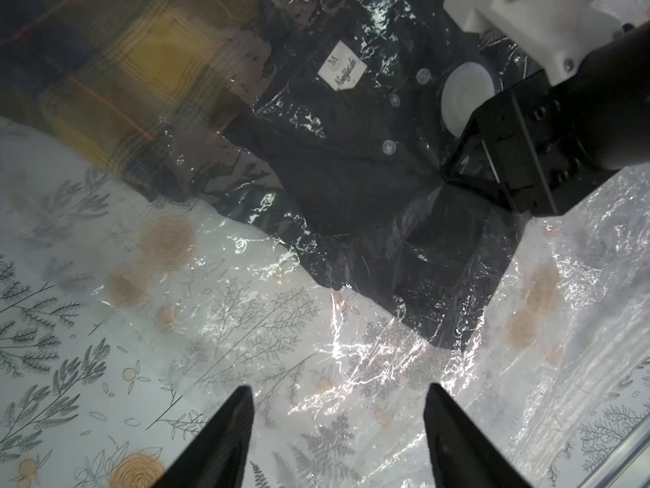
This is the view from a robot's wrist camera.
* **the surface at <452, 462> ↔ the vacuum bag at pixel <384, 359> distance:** 15.9 centimeters
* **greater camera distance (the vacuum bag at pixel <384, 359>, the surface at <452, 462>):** the vacuum bag at pixel <384, 359>
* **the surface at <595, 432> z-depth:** 24.1 centimeters
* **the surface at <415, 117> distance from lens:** 21.8 centimeters
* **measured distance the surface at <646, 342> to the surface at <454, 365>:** 19.6 centimeters
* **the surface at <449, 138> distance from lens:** 22.1 centimeters
